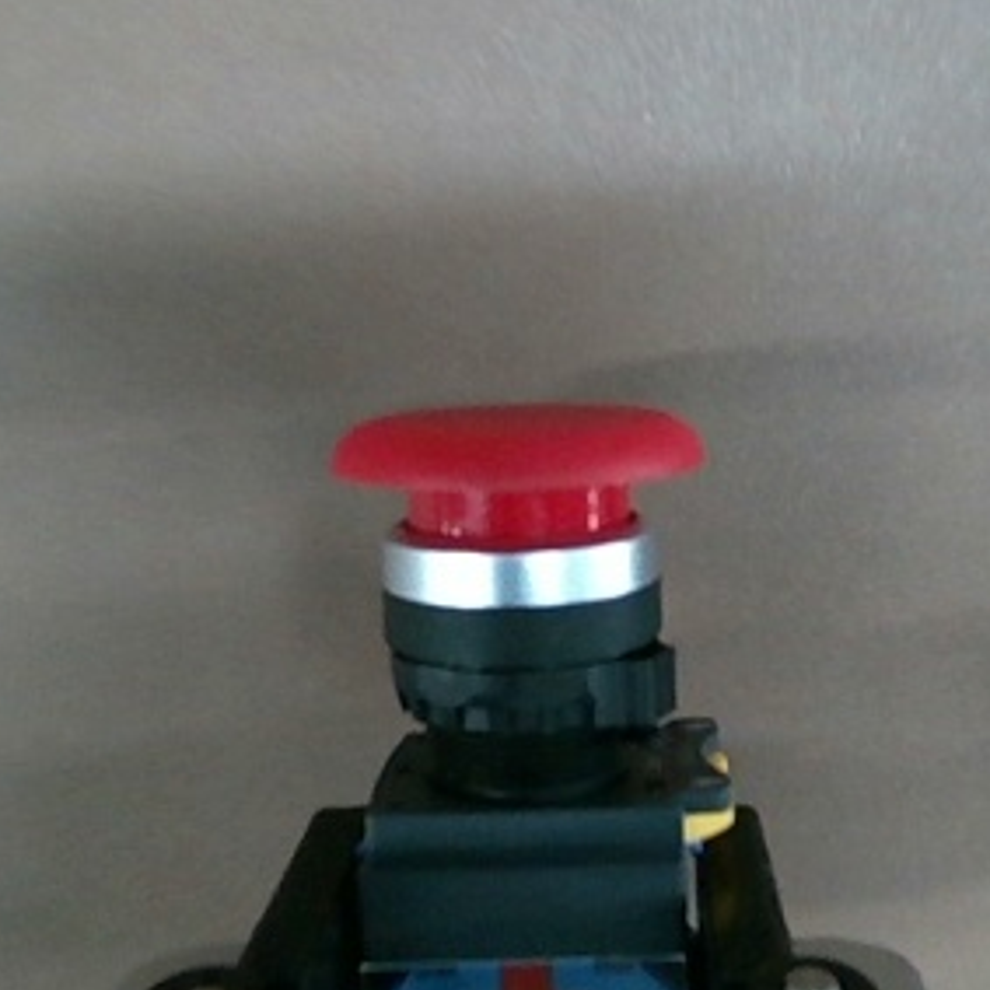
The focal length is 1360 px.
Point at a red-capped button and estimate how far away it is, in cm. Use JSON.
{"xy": [501, 477], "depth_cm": 13.3}
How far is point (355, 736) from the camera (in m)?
0.18
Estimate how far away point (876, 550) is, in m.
0.18
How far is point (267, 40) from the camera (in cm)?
16.8
